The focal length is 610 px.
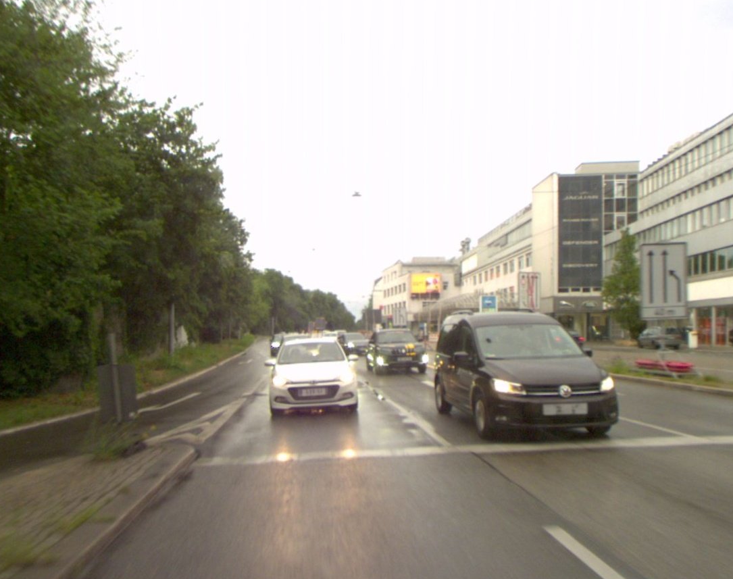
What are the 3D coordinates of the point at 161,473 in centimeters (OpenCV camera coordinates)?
(-244, 217, 688)

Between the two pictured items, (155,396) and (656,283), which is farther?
(155,396)

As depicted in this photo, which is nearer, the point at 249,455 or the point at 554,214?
the point at 249,455

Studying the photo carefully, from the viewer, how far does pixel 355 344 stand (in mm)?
39046

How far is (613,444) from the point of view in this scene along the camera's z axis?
8.39m

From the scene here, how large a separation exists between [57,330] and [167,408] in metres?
3.65

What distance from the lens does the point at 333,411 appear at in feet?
40.6

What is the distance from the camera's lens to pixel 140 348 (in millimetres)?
31442

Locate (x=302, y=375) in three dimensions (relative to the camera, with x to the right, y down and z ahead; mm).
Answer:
(-1297, 1670, 11686)

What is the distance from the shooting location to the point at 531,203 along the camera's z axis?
8360 centimetres

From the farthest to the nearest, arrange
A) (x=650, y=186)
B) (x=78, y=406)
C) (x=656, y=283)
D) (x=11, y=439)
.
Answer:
(x=650, y=186) > (x=656, y=283) > (x=78, y=406) > (x=11, y=439)

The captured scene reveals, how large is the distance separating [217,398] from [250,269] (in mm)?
39954

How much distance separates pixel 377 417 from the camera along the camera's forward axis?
1160 cm

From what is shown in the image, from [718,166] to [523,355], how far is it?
179ft

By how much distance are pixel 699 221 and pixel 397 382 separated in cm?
4316

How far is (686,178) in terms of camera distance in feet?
204

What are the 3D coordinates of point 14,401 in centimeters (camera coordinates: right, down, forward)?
(-942, 298, 1536)

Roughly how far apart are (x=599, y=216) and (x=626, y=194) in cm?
703

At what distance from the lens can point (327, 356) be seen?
13244 mm

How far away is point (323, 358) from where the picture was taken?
43.9 ft

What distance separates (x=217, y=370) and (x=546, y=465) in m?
24.0

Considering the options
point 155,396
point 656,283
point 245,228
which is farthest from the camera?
point 245,228
